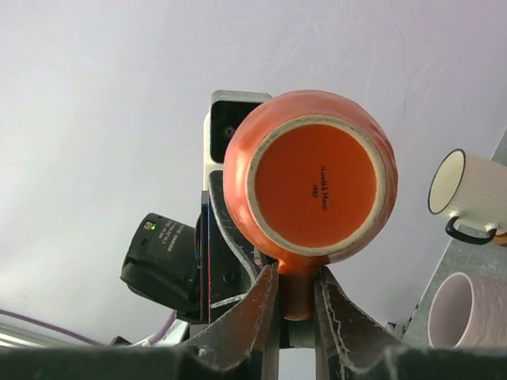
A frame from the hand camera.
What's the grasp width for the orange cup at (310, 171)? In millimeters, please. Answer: 47 millimetres, roughly.
